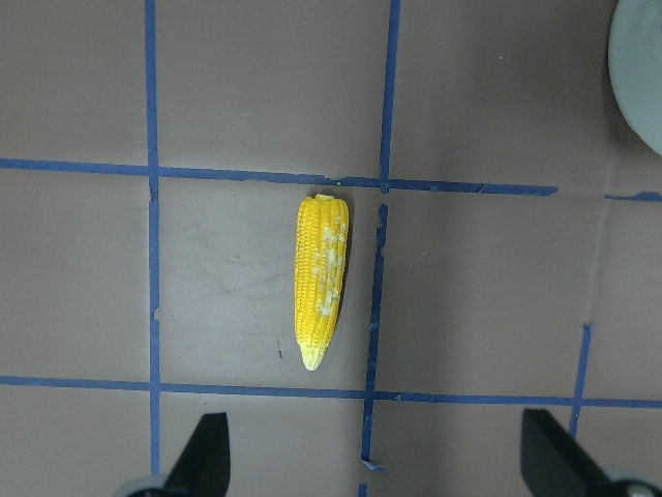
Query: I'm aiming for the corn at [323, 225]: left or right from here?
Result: Compared with the jaws, the corn at [323, 225] is off to the left.
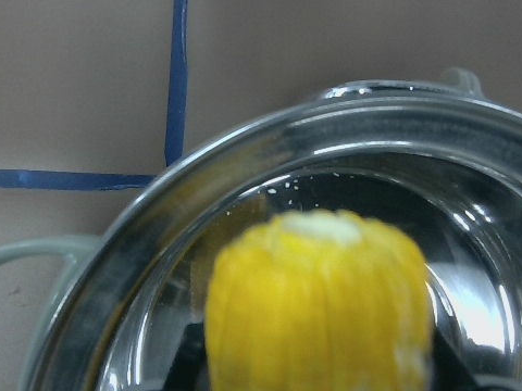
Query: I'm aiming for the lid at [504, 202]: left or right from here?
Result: Compared with the jaws, the lid at [504, 202] is off to the right.
